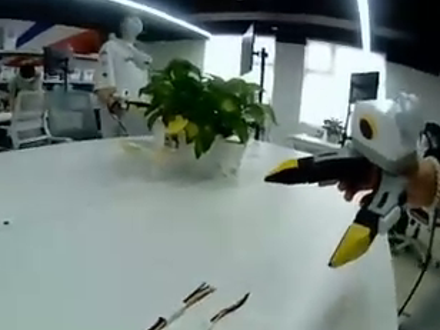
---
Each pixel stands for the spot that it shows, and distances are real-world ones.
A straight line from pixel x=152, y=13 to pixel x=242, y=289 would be 516.2 centimeters long.
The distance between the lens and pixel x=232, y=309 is 31.5 centimeters.
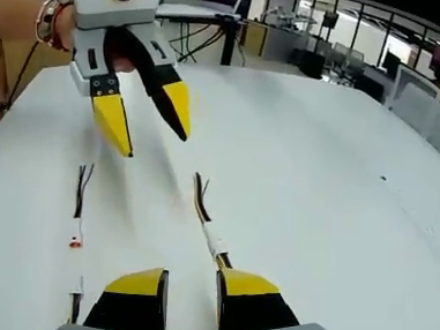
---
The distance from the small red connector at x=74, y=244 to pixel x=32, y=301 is 6.0 centimeters.
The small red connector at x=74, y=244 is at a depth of 15.8 centimeters.
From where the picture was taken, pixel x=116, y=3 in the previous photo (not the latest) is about 438.0 centimeters away.
